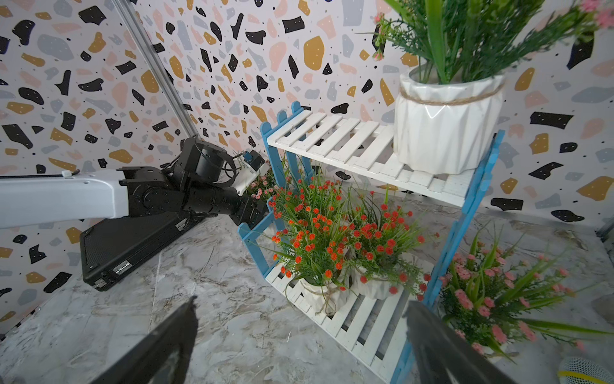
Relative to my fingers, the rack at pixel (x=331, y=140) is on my right.
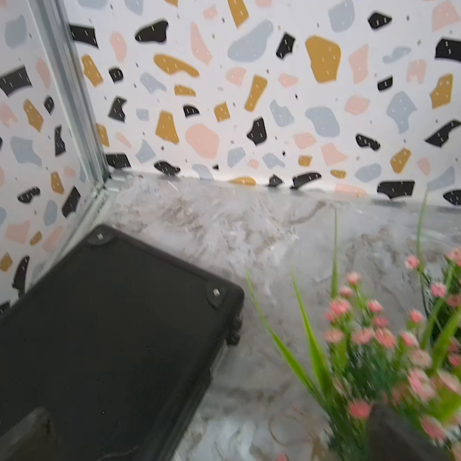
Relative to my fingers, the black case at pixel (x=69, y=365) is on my left.
